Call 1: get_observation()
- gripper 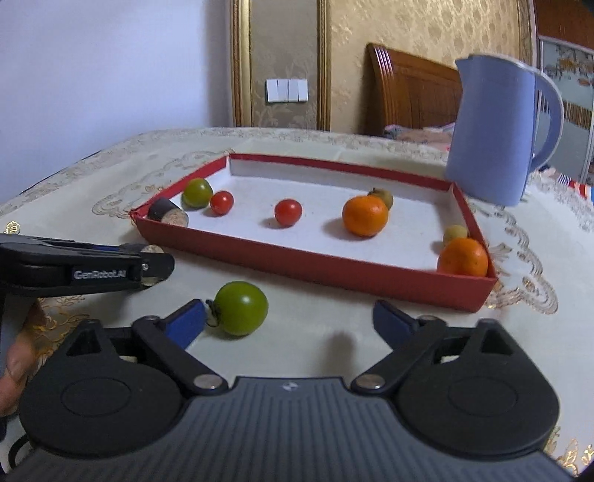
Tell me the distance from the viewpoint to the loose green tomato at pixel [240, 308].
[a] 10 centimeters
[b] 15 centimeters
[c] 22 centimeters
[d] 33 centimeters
b
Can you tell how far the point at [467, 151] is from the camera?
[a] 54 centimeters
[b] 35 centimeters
b
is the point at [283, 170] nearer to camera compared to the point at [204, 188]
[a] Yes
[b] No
b
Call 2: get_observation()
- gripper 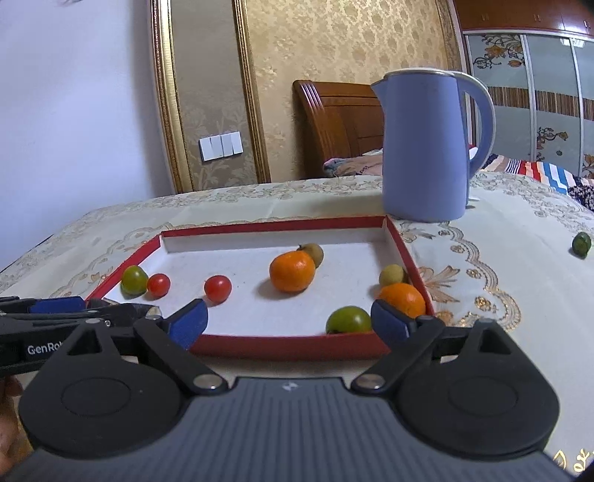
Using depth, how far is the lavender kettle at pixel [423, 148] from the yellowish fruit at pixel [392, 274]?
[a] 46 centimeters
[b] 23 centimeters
b
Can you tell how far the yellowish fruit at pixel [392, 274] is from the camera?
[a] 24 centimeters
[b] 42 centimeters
a
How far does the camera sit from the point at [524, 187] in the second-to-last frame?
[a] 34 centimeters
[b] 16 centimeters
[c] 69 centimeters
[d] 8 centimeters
a
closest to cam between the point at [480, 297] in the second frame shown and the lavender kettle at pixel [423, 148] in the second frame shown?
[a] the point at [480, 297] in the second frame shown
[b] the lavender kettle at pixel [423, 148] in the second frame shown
a
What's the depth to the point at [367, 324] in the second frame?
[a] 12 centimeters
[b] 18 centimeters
b
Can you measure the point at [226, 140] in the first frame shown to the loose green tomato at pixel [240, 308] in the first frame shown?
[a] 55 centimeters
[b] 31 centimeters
a
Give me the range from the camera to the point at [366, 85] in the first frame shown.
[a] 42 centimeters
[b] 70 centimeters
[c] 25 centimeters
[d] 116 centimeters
d
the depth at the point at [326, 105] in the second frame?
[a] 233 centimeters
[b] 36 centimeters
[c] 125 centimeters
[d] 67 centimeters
c
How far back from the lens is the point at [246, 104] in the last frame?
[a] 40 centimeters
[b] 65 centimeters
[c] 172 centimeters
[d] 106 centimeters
d
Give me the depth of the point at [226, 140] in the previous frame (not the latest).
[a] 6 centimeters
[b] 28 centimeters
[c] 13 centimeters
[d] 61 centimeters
d
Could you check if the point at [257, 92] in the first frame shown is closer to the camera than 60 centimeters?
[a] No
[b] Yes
a
